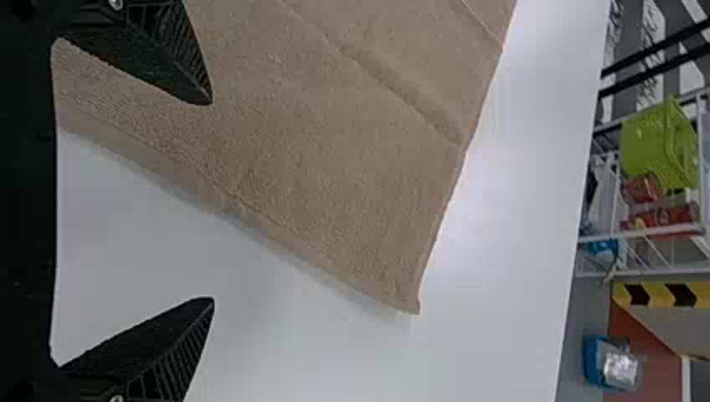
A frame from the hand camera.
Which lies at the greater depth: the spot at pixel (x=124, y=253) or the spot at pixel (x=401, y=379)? the spot at pixel (x=401, y=379)
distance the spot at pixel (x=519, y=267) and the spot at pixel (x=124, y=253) 14.9 in
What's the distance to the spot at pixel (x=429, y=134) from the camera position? 15.0 in
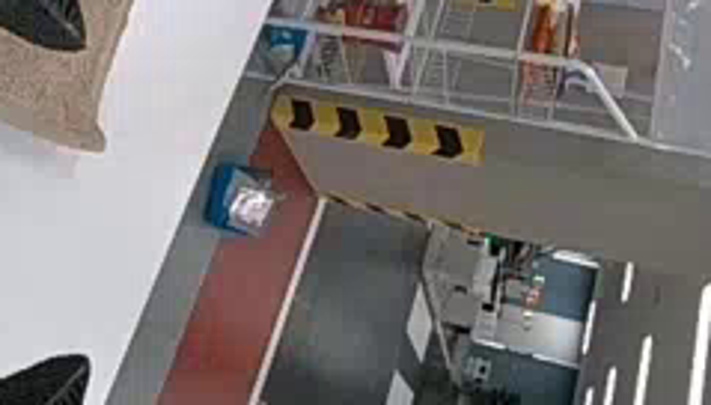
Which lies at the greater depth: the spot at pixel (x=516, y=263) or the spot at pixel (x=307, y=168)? the spot at pixel (x=516, y=263)
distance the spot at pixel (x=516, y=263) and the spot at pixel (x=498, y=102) 318.6 in
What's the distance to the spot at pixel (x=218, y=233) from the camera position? 90.0 in
